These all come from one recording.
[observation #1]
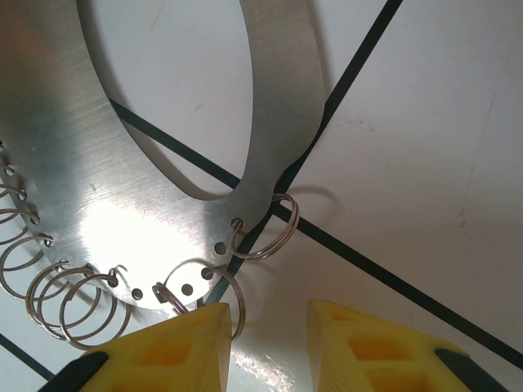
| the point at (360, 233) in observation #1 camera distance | 9.9 centimetres |
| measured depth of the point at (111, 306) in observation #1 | 11.5 centimetres |
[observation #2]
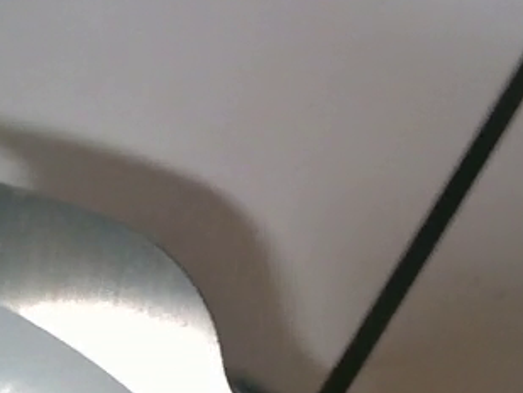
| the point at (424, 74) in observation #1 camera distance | 9.4 centimetres |
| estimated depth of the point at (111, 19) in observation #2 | 12.2 centimetres |
